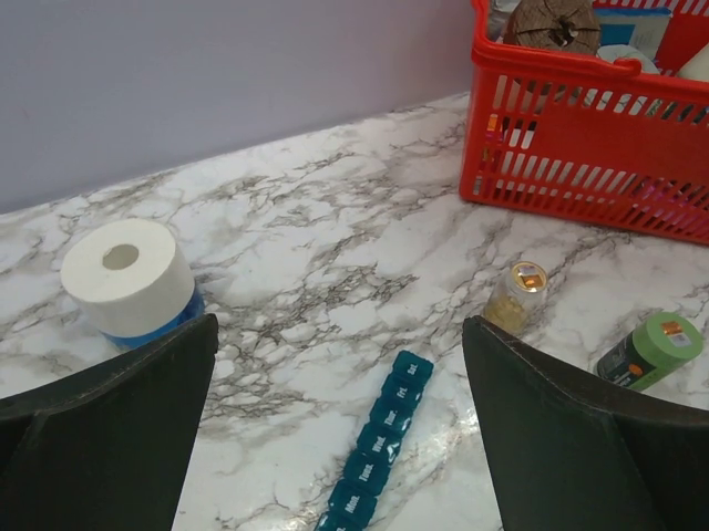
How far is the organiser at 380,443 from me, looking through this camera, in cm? Roughly 41.0 cm.
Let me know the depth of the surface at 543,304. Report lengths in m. Looks like 0.536 m.
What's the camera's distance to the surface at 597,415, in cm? Roughly 6.5 cm from the viewpoint.
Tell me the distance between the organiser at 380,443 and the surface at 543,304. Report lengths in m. Close to 0.272 m.
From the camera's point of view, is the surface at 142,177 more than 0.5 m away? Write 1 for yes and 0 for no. 1
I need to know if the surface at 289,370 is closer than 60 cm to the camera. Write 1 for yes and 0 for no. 1
